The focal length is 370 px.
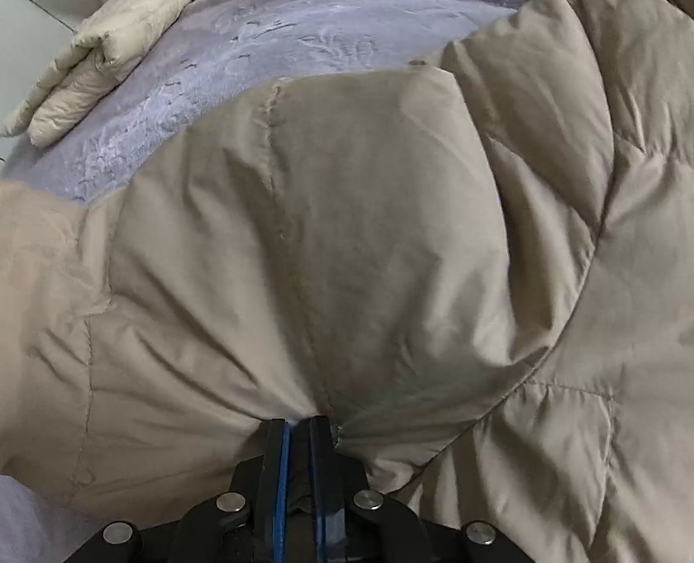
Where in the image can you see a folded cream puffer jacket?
[117,47]

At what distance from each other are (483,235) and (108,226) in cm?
16.9

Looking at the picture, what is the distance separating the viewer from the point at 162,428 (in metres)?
0.125

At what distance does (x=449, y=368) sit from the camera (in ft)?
0.346

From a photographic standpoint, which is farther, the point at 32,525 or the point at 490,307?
the point at 32,525

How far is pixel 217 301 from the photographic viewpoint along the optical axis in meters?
0.129

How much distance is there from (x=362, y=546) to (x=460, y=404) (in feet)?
0.180

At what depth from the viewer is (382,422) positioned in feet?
0.369

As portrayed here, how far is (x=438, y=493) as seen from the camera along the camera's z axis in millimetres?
102

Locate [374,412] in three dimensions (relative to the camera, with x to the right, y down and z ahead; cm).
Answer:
(1.0, 4.3, 11.4)

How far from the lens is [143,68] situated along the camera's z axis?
0.317 metres

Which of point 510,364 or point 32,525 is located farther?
point 32,525

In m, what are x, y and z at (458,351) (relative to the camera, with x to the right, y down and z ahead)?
(0.034, 0.020, 0.105)

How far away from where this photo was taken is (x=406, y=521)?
0.230 ft

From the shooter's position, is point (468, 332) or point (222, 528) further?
point (468, 332)

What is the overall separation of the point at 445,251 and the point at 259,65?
18.9cm

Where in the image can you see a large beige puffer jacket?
[427, 243]

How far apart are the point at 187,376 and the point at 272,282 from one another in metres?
0.050

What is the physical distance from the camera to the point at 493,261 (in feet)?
0.355
